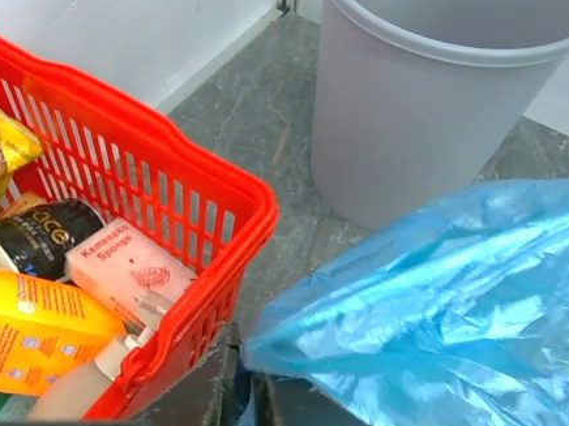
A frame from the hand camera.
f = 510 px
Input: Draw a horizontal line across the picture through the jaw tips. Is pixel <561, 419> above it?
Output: no
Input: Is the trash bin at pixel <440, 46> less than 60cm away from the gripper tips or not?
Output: yes
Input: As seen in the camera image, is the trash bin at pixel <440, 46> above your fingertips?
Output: yes
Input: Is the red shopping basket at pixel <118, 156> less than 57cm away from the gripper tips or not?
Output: yes
